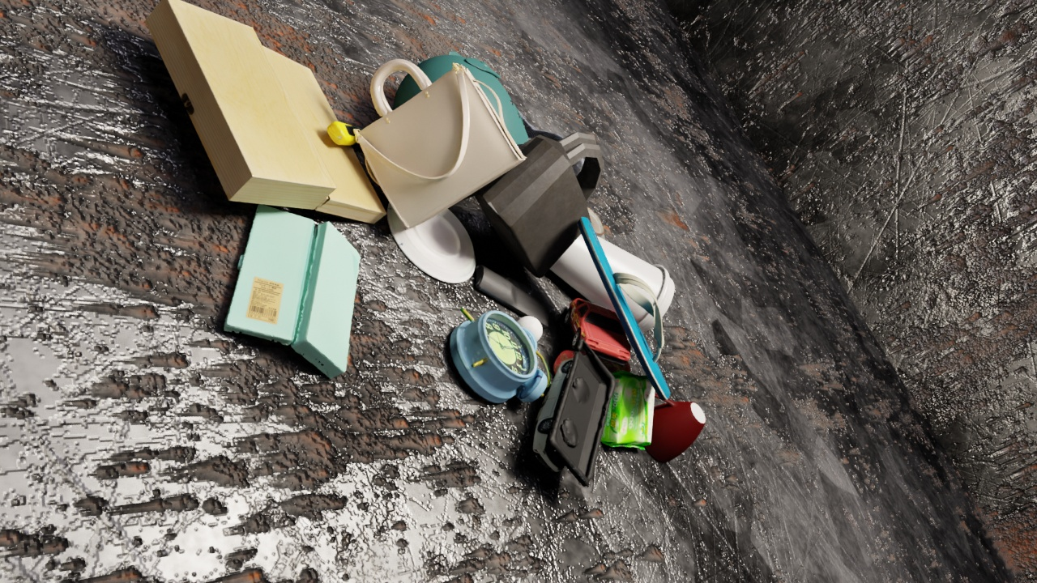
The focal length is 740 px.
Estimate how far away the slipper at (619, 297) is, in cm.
109.7
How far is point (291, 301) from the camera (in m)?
0.780
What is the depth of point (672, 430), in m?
1.120
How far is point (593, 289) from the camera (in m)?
1.188
